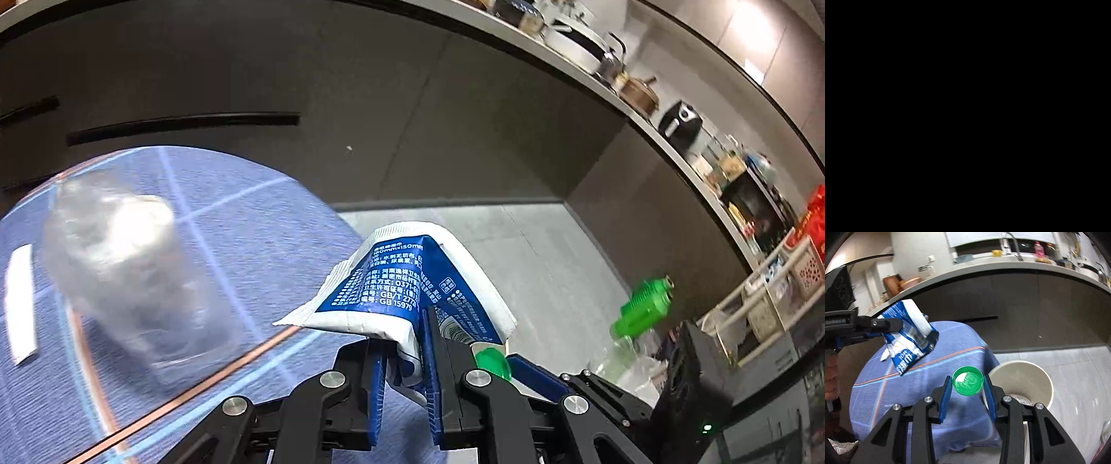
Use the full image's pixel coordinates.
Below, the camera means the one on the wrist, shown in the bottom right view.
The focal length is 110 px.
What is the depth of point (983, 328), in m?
0.902
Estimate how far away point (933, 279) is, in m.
0.675
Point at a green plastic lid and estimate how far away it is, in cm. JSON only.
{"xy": [968, 383], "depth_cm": 13.1}
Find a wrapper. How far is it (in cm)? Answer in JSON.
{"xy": [909, 334], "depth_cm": 12.9}
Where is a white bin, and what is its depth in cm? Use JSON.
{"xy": [1021, 382], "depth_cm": 35.3}
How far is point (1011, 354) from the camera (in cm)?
101.3
